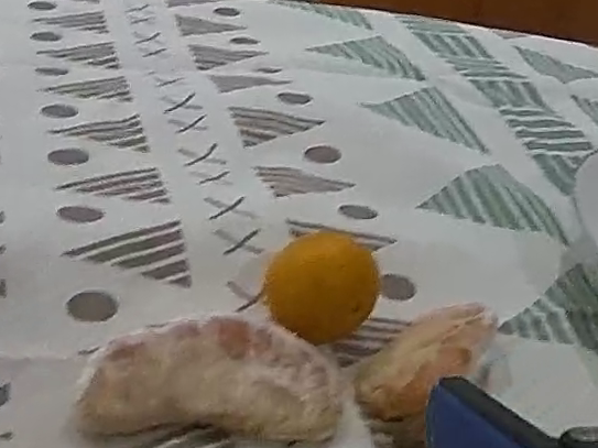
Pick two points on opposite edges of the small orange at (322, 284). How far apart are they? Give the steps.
True size ~ 4.1 cm
Opposite edges: (279, 250), (365, 319)
Size in the image = sqrt((365 - 279)**2 + (319 - 250)**2) = 110 px
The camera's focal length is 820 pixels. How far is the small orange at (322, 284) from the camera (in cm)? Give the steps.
Depth = focal length * true size / size in the image = 820 * 4.1 / 110 = 30.6 cm
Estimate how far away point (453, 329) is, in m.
0.296
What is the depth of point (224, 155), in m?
0.398
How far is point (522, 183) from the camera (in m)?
0.420
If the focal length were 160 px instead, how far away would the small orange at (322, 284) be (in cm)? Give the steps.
Depth = focal length * true size / size in the image = 160 * 4.1 / 110 = 6.0 cm
